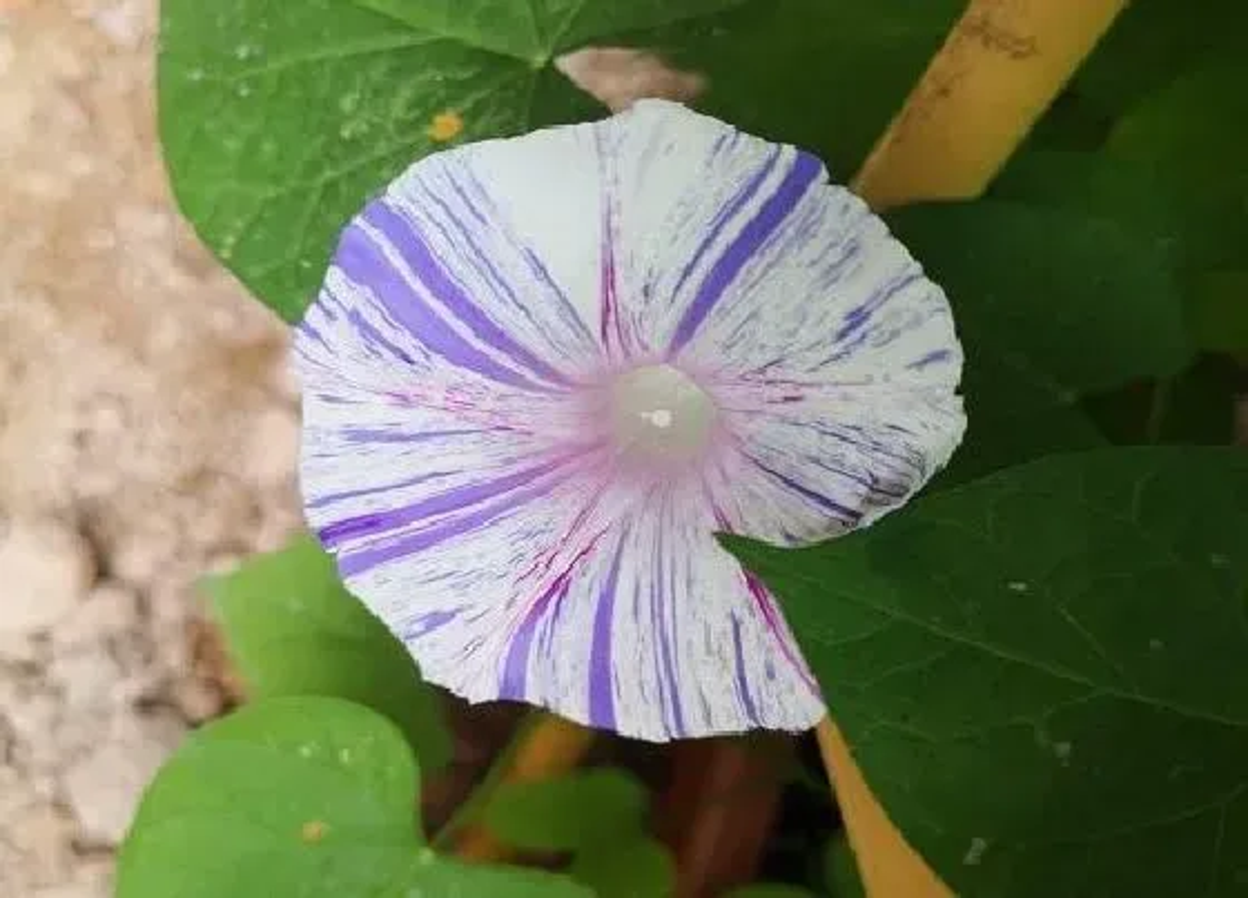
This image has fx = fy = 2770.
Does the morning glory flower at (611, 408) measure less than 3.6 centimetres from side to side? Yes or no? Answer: no
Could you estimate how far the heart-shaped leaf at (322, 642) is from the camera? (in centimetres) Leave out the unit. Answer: 31.6
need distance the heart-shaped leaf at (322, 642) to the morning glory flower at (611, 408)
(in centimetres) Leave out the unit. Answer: 7.3
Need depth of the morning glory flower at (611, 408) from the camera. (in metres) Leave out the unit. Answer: 0.256
